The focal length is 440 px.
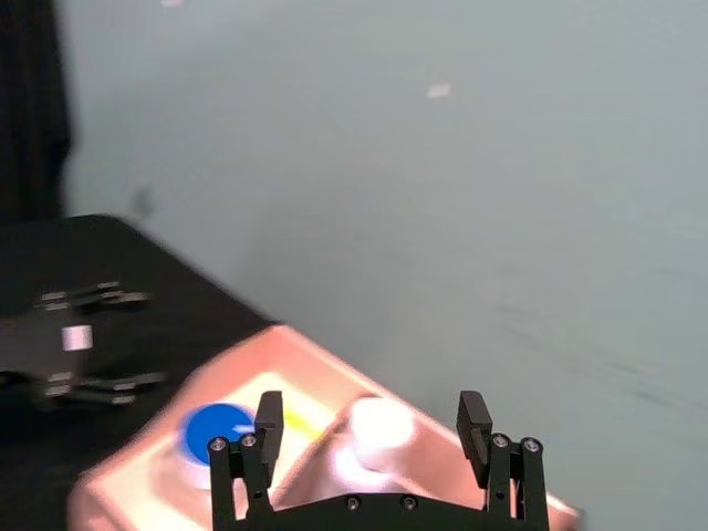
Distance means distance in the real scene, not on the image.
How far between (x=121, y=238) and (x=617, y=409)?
75.1 centimetres

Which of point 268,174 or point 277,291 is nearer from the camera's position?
point 268,174

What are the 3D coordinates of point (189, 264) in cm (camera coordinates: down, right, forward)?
(-0.2, -26.8, 72.2)

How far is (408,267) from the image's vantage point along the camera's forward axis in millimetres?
502

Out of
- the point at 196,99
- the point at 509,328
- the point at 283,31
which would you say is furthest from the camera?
the point at 196,99

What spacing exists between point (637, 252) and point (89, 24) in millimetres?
881

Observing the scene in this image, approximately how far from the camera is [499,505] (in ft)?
0.40

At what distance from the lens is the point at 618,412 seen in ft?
1.35

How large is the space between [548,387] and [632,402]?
7.3 cm

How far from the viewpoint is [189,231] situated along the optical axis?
0.72 meters

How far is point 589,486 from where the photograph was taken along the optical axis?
44.4 cm

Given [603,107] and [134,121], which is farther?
[134,121]

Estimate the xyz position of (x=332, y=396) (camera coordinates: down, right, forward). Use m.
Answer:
(0.115, -0.017, 0.383)

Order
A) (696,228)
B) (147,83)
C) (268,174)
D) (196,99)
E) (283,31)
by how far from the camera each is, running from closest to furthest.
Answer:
1. (696,228)
2. (283,31)
3. (268,174)
4. (196,99)
5. (147,83)

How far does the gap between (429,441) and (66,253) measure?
61.4cm

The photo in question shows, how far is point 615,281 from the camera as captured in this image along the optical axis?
0.39 m

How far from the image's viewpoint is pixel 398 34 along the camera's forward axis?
0.45 meters

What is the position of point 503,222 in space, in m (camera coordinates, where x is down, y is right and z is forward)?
(-0.043, 0.151, 0.430)

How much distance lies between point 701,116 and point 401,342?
1.169 feet

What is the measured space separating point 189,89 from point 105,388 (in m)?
0.48

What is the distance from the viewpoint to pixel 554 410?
0.45 m

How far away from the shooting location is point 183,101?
0.65m

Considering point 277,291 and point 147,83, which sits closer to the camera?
point 277,291
